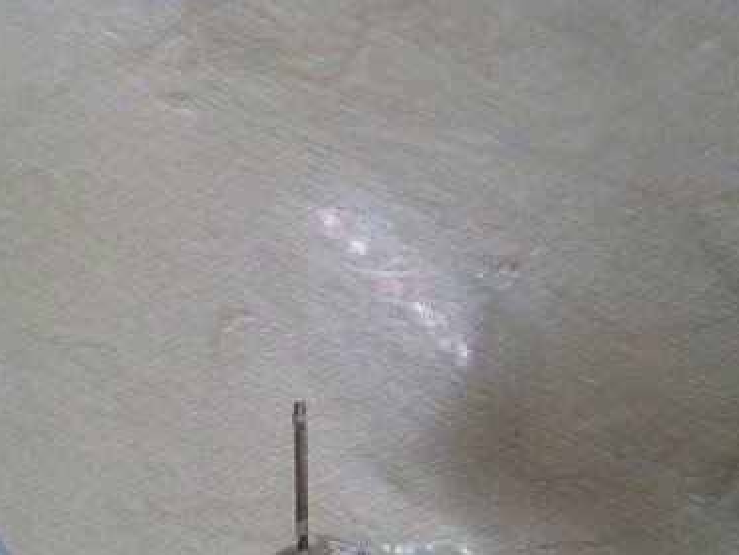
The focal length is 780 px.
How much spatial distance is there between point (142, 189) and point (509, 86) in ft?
0.209

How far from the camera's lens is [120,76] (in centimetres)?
12.8

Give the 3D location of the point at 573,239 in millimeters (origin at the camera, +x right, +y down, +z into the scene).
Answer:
(25, -5, 99)

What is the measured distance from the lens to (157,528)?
0.461ft

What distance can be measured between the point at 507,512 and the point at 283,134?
63 mm

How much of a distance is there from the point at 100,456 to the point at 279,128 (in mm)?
74

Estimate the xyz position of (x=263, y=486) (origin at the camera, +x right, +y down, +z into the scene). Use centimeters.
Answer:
(-1.8, 3.5, 12.7)

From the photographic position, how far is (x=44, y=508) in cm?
15.5

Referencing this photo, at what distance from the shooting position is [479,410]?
108mm

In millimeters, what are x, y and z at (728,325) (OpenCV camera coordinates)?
(41, 6, 92)

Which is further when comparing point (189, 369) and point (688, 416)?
point (189, 369)

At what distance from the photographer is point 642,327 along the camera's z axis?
0.316 feet

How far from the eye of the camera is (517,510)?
107mm

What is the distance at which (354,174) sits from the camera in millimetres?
111

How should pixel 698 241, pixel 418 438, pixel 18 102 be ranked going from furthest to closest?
pixel 18 102 → pixel 418 438 → pixel 698 241

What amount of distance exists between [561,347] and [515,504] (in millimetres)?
24

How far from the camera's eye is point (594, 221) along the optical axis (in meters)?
0.097

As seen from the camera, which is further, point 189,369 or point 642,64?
point 189,369

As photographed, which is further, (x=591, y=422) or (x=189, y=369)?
(x=189, y=369)

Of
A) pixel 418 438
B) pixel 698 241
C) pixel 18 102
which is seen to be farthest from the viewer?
pixel 18 102

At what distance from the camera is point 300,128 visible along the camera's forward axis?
0.373 ft

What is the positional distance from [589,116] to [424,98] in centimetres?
2.1
